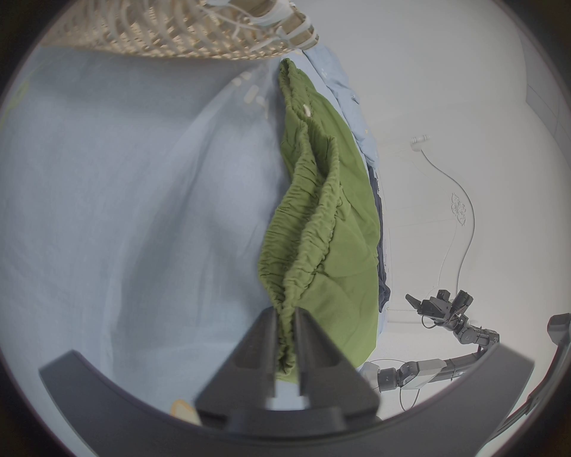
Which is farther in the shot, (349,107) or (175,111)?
(349,107)

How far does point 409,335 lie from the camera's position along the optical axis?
2.018ft

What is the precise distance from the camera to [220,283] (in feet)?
0.266

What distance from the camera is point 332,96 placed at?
431 millimetres

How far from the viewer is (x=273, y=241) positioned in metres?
0.108

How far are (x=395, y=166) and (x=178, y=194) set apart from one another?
1435 millimetres

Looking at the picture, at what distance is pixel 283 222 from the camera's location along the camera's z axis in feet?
0.360

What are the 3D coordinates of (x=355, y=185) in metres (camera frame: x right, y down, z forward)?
(0.099, -0.061, 0.201)

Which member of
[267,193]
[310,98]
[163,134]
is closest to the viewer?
[163,134]

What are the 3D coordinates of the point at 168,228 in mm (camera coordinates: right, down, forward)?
(-56, 0, 63)

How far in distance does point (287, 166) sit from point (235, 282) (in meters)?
0.109

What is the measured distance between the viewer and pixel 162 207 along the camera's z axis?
61 mm

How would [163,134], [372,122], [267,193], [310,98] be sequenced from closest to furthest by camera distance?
1. [163,134]
2. [267,193]
3. [310,98]
4. [372,122]

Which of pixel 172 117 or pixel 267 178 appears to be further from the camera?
pixel 267 178

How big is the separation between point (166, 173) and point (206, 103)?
0.060 metres

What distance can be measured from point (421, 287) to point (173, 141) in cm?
113.3

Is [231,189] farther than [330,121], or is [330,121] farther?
[330,121]

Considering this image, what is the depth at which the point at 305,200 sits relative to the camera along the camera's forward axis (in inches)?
4.59

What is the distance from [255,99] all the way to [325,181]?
0.335ft

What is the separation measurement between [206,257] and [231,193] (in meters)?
0.043

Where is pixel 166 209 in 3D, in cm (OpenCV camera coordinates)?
(-5.7, -0.9, 6.3)

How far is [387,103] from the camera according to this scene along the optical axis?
3.695 ft

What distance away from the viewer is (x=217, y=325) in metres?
0.074
